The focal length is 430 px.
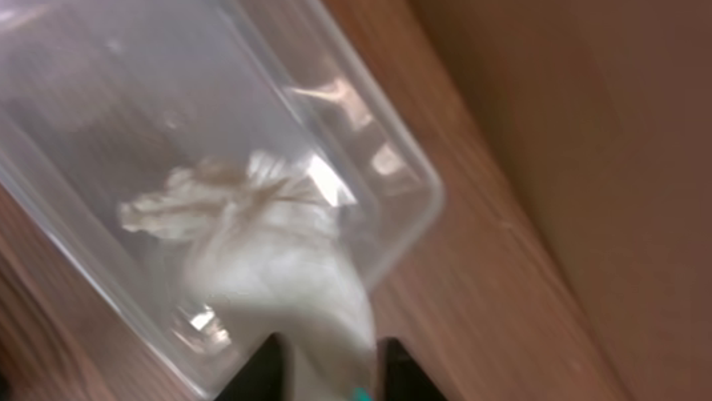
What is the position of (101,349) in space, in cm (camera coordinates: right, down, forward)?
(-17.1, 10.0, 28.0)

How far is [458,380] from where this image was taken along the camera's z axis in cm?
39.6

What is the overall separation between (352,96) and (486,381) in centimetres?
29.0

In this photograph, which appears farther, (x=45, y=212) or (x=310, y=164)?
(x=310, y=164)

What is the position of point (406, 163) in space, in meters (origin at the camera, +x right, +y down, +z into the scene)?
(0.045, -0.034, 0.397)

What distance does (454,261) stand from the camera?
1.338 ft

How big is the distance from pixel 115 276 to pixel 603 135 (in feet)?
1.205

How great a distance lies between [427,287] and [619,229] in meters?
0.165

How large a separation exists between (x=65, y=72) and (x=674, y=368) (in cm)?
55.3

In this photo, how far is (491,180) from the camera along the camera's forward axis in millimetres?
436

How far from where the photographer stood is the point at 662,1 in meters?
0.258

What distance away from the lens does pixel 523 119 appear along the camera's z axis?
1.258 feet

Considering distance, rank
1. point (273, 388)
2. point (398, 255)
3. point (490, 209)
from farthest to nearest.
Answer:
point (490, 209) → point (398, 255) → point (273, 388)

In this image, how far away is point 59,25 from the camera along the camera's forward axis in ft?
0.947

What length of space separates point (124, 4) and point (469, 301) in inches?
14.91

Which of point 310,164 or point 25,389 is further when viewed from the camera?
point 310,164

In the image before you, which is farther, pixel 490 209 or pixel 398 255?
pixel 490 209

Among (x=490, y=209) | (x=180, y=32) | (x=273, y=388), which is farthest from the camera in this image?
(x=490, y=209)

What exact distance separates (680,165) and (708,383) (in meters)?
0.212

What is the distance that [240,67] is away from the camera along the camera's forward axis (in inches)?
13.29

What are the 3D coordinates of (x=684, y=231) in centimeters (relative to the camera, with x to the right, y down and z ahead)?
(23.7, 2.2, 32.0)

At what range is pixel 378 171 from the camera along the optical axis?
381 millimetres

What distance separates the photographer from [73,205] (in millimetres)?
281
